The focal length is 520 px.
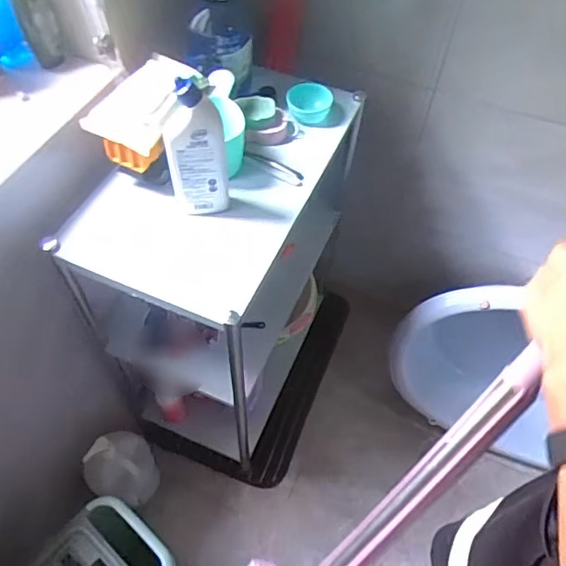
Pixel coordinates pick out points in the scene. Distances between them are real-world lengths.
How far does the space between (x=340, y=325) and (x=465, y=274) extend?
0.397 m

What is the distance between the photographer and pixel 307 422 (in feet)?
4.904

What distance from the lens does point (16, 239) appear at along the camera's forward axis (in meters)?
0.835

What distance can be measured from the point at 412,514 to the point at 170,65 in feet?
2.518

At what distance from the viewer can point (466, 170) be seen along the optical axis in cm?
122.6

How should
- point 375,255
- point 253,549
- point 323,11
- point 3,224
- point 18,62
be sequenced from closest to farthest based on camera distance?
point 3,224
point 18,62
point 323,11
point 253,549
point 375,255

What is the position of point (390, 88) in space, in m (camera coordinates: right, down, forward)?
(0.223, -0.406, 1.083)

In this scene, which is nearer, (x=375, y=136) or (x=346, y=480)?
(x=375, y=136)

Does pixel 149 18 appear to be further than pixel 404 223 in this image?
No

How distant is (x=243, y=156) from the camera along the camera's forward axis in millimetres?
933

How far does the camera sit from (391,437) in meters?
1.455

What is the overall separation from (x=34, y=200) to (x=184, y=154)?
0.261 meters

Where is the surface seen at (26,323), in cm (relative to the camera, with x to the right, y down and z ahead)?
(-45.5, 7.2, 92.2)

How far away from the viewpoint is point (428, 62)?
1.038 metres

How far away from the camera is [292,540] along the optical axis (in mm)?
1308

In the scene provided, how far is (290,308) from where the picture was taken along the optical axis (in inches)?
54.20

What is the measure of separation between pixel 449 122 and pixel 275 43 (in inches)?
16.51

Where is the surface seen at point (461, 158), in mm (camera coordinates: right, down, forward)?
(410, -286, 1195)

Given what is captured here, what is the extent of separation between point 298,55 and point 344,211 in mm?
390

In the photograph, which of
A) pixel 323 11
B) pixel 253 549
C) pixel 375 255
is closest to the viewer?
pixel 323 11

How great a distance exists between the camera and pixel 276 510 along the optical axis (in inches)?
53.61

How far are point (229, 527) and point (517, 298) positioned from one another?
2.964 feet

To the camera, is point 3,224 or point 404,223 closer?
point 3,224
